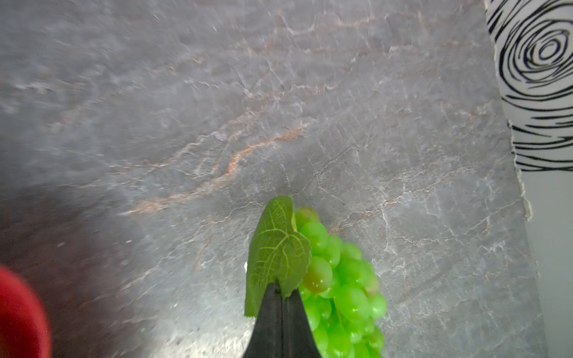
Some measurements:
**Find the distance between point (271, 30) and the camera.
1: 2 in
2: 8 in
3: 5 in
4: 3 in**
2

**Is point (465, 118) at a shallower depth than point (124, 42)?
1: Yes
2: No**
2

**What is the direct line distance between point (124, 42) and point (91, 114)?
1: 25 in
2: 3 in
3: 12 in
4: 6 in**
2

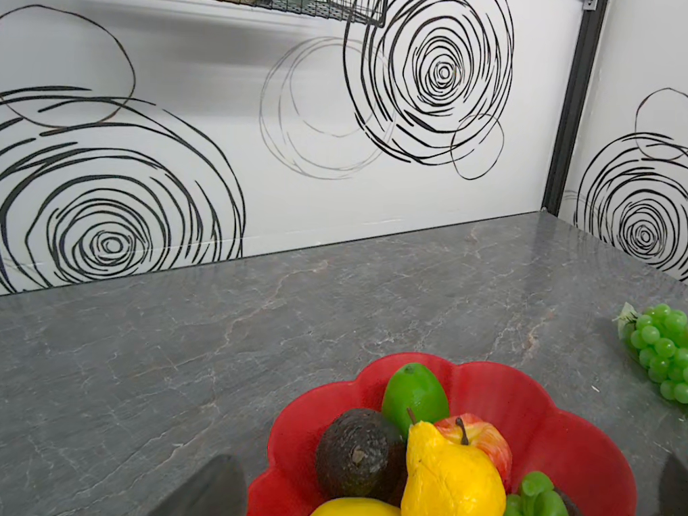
**Find the distance between point (452, 128) and the camera.
1: 19 in
2: 30 in
3: 69 in
4: 45 in**
2

**Is point (574, 379) at a shallower depth than point (455, 54)?
1: Yes
2: No**
1

**What is the direct line distance between point (452, 128) and point (455, 54)? (in inches) No need to be exact.**
4 in

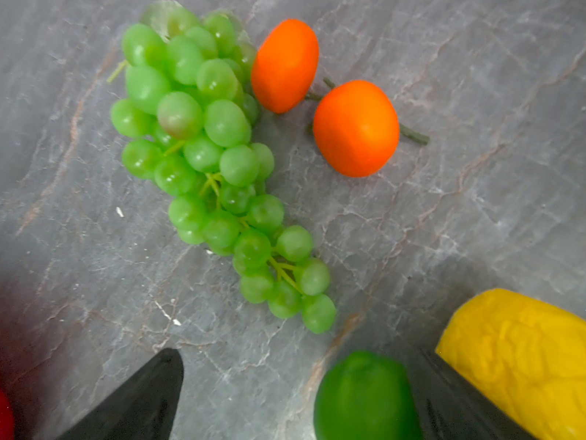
**Find the distance between point (287, 241) and the camera.
1: 5 in
2: 3 in**
1

**Is point (72, 27) at a shallower depth than point (569, 182)?
1: Yes
2: No**
2

**What is the direct line distance between point (72, 27) and point (180, 213)?
1: 20 in
2: 2 in
3: 9 in
4: 5 in**
3

